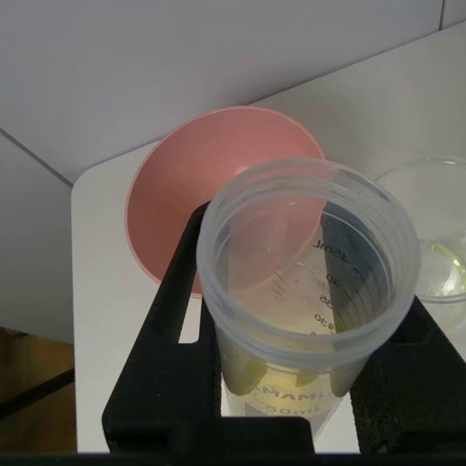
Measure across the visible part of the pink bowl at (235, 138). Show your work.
True size ≈ 14.4 cm
Edges: (127, 235), (287, 116)
Size in the image = sqrt((287 - 127)^2 + (235 - 116)^2) = 199 px
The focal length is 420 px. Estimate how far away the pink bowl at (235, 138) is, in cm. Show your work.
Depth = focal length * true size / size in the image = 420 * 14.4 / 199 = 30.4 cm
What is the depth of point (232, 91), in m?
0.39
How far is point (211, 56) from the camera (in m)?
0.35
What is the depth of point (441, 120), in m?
0.35
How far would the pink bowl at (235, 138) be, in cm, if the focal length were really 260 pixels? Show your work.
Depth = focal length * true size / size in the image = 260 * 14.4 / 199 = 18.8 cm
